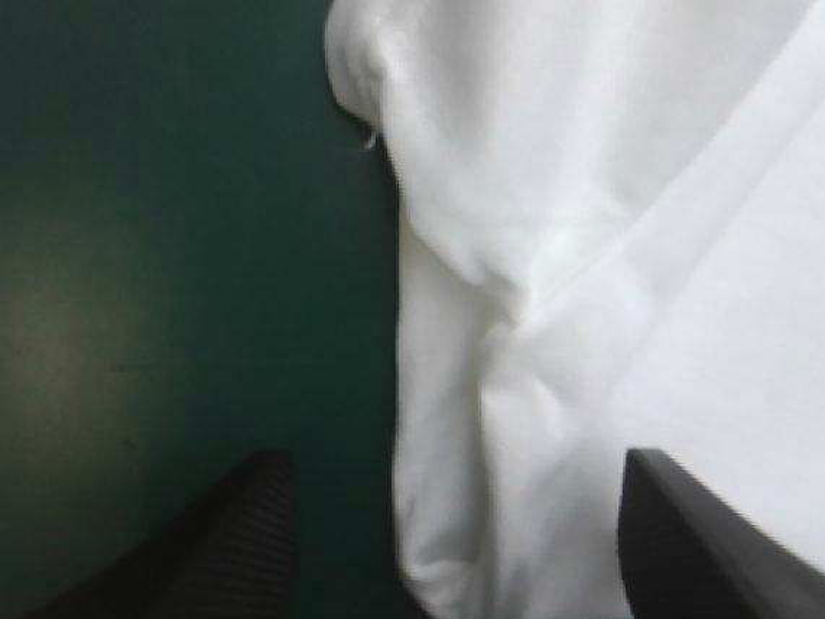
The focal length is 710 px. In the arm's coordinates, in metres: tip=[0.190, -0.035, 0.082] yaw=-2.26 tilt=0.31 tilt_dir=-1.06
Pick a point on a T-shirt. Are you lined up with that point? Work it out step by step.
T-shirt: pixel (662, 213)
Where the gripper would land: (462, 489)
Offset right in the image: about 0.036 m
Offset up in the image: about 0.047 m
Image right, in the arm's axes = (cos(yaw), sin(yaw)) = (cos(-2.26), sin(-2.26)) = (-0.636, -0.772)
Image up, in the arm's axes = (-sin(yaw), cos(yaw)) = (0.772, -0.636)
Move = offset right * image right + offset up * image up = 0.036 * (-0.636, -0.772) + 0.047 * (0.772, -0.636) = (0.013, -0.058) m
Target = tip + move = (0.190, -0.035) + (0.013, -0.058) = (0.203, -0.093) m
Length of the move = sqrt(0.013^2 + (-0.058)^2) = 0.059 m
Lined up (within 0.02 m)? 0.059 >= 0.02, so no
